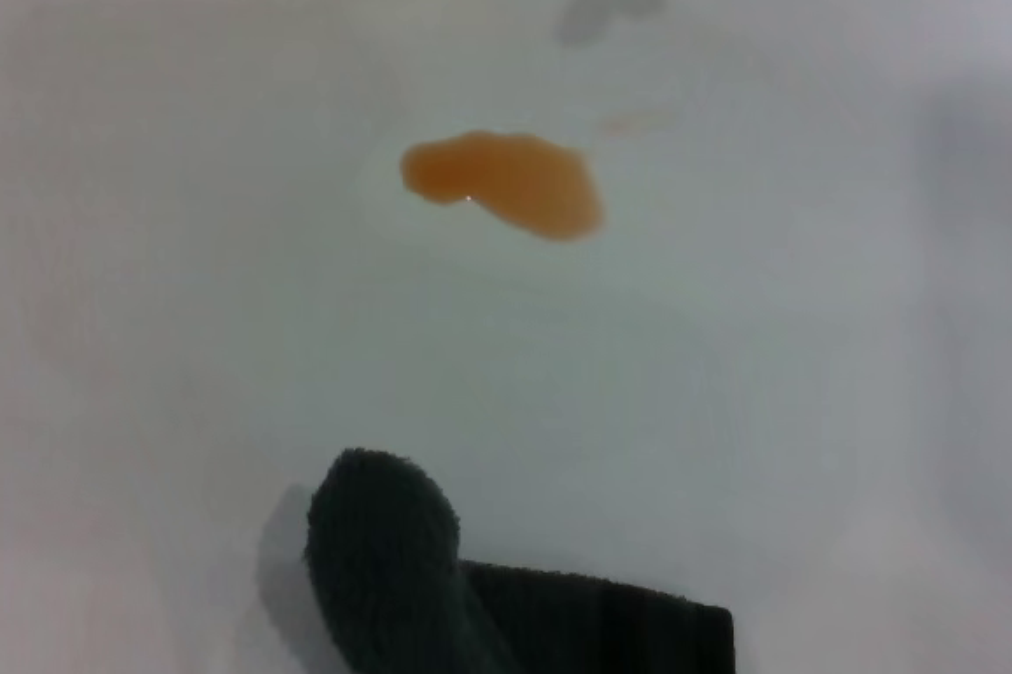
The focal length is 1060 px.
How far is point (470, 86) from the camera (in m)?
0.301
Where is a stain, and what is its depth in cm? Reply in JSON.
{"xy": [505, 182], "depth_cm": 28.8}
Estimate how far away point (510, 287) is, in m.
0.274
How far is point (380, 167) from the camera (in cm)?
28.2
